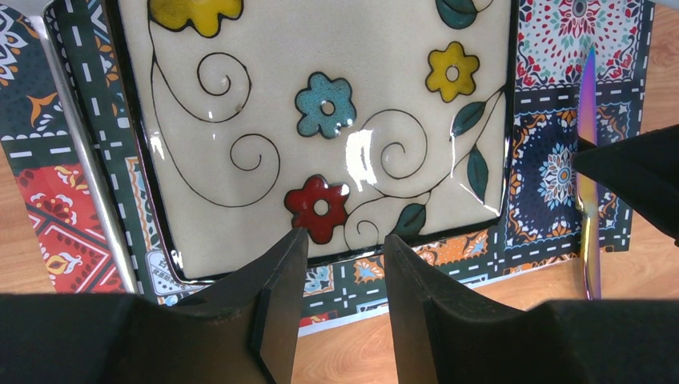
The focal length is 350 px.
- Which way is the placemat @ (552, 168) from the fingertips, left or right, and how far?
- 15.5 centimeters to the right
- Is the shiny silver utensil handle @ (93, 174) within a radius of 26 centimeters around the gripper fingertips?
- yep
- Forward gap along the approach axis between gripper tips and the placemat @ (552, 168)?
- 10.3 centimeters
